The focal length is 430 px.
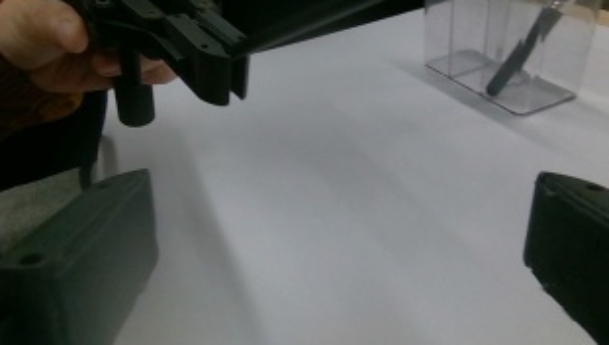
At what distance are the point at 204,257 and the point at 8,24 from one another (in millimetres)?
165

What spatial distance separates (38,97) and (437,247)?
0.254 m

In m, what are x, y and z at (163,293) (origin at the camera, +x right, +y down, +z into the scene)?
(-0.076, 0.065, 0.231)

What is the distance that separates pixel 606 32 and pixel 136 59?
435 mm

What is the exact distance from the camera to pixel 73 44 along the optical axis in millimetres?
190

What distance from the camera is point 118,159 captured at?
1.167ft

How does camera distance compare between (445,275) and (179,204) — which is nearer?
(445,275)

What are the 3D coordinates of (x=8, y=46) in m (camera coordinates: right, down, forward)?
(-0.164, -0.070, 0.231)

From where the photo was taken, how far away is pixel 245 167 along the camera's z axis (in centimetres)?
31.7

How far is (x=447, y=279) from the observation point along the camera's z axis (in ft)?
0.689

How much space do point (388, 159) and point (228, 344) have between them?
0.530 feet

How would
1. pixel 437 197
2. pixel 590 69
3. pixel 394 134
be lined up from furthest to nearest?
pixel 590 69
pixel 394 134
pixel 437 197

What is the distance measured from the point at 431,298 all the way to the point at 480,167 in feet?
0.361

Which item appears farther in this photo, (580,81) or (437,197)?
(580,81)

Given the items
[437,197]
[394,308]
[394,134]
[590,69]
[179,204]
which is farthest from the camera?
[590,69]

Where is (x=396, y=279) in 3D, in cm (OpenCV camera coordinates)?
(4.6, 5.4, 21.5)

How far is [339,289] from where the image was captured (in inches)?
8.48

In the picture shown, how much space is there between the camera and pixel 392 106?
354mm

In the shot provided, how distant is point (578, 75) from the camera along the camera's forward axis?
31.0 cm

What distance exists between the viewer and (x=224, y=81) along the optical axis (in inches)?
6.39

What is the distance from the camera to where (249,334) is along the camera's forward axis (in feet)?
0.666

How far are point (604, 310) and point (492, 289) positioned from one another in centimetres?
13.7

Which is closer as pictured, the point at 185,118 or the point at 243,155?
the point at 243,155
